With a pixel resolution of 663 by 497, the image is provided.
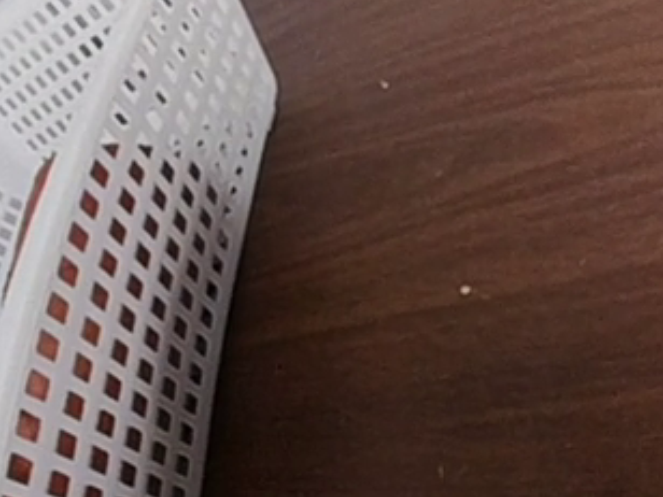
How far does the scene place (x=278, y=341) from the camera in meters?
0.255

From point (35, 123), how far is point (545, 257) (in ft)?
1.026

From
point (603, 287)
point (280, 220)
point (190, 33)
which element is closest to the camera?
point (603, 287)

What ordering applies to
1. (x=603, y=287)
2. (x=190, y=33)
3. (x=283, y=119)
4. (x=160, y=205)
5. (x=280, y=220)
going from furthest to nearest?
(x=283, y=119) > (x=280, y=220) > (x=190, y=33) > (x=160, y=205) > (x=603, y=287)

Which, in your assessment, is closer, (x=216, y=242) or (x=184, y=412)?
(x=184, y=412)

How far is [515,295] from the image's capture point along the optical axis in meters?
0.206

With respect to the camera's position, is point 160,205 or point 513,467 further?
point 160,205

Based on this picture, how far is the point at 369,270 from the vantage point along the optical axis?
24.6 centimetres

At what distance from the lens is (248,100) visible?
0.966 ft

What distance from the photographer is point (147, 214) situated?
22.0 centimetres

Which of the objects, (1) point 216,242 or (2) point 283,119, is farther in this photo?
(2) point 283,119

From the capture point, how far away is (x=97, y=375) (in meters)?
0.190

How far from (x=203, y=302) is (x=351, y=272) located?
5.2 cm

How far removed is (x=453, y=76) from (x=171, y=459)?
17.0cm

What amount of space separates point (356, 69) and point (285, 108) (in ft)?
0.126

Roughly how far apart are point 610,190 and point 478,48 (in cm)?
9.3

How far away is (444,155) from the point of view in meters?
0.251

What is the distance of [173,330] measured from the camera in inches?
9.00

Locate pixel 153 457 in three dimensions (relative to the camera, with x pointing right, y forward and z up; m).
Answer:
(-0.055, 0.208, -0.061)

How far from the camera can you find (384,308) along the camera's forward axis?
0.233m

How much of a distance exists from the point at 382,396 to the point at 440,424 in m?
0.023

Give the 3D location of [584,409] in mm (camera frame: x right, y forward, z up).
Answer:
(65, 175, -42)

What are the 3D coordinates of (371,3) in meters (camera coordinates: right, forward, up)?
(0.016, 0.330, 0.116)
